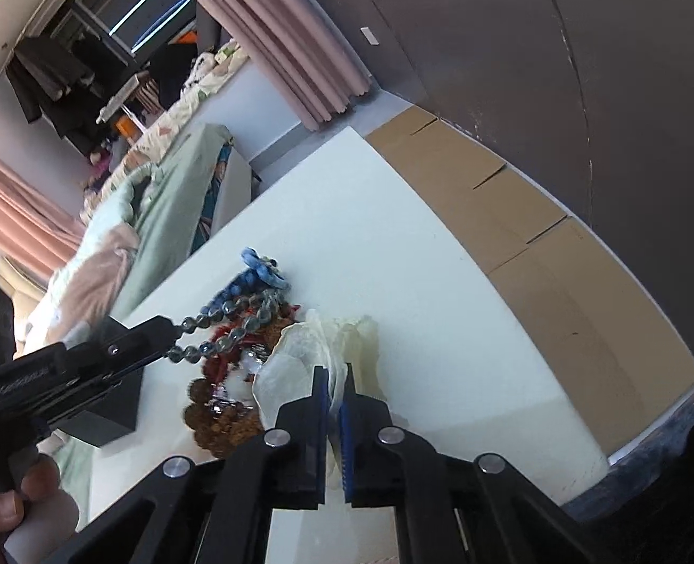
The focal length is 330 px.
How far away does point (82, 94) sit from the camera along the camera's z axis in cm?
156.4

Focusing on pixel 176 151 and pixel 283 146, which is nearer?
pixel 176 151

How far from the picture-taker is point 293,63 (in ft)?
4.38

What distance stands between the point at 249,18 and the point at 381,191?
60.56 inches

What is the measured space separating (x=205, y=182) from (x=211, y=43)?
1.13 metres

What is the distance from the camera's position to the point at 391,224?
8.05 inches

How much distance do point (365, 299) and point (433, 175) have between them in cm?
86.8

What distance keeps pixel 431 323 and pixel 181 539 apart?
0.430ft

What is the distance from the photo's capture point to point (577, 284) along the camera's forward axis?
0.52 meters

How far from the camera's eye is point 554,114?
1.504 ft

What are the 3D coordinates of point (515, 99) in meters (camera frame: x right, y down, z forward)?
(0.366, -0.391, 0.556)

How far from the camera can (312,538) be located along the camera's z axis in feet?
0.38

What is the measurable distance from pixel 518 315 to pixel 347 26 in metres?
1.45

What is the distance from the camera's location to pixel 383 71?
130.8cm

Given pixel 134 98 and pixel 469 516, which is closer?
pixel 469 516

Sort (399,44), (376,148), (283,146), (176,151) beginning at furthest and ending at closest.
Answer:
(283,146) → (176,151) → (376,148) → (399,44)

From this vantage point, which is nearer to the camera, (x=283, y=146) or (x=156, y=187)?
(x=156, y=187)

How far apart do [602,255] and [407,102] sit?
1.16 metres

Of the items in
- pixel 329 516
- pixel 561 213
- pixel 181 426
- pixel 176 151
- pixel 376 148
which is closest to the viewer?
pixel 329 516

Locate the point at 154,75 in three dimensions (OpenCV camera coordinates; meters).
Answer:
(-1.205, -1.333, 1.514)

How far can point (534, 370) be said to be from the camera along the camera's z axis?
4.26 inches

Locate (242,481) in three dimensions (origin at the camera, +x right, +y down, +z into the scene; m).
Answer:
(-0.023, 0.044, 0.060)

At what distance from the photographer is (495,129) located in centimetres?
74.6
